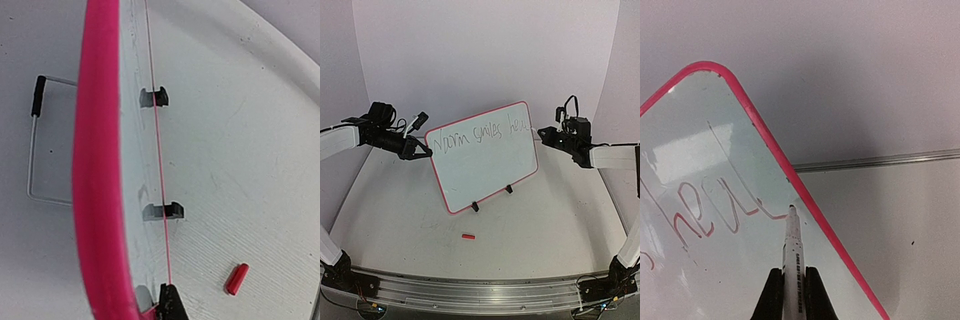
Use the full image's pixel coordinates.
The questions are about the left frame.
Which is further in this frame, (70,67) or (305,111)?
(305,111)

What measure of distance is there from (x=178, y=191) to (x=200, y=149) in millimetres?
74

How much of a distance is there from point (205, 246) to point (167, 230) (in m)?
0.05

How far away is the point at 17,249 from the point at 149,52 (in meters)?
0.34

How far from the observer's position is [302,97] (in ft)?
1.91

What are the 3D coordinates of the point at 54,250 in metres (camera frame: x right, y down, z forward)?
(-0.105, 0.092, 0.291)

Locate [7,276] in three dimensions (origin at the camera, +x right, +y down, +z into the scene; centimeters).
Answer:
(-14.6, 11.5, 26.2)

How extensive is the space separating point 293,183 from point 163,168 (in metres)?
0.22

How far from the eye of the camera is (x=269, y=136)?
48.5cm

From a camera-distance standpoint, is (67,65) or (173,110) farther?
(173,110)

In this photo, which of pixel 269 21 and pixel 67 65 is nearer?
pixel 67 65

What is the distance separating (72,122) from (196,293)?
0.25 m

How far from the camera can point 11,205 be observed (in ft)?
0.95

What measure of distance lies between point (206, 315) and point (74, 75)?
340 millimetres

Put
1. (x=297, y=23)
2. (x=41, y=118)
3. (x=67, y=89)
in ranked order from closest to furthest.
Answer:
(x=41, y=118)
(x=67, y=89)
(x=297, y=23)

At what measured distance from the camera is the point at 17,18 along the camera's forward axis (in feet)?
1.28

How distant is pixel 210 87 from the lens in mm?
479

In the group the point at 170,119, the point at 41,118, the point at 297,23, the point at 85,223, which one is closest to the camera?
the point at 85,223

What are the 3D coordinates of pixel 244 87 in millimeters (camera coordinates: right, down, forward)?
(148, -123, 514)

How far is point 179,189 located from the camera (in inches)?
14.90

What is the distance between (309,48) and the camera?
696mm

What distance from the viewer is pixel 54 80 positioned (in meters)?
0.37

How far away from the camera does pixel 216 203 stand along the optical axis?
0.39 m
